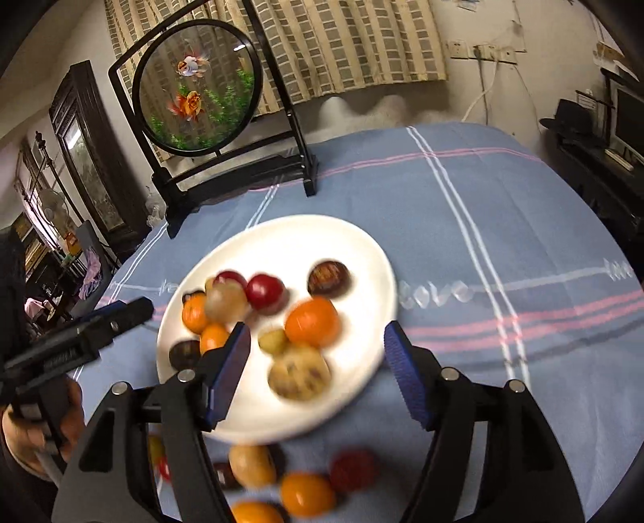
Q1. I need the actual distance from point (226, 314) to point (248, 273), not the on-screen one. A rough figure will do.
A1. 93 millimetres

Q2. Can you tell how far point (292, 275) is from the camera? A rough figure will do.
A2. 274 millimetres

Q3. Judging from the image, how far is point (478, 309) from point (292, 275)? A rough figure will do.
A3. 192 millimetres

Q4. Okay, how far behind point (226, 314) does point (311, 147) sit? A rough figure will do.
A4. 375 millimetres

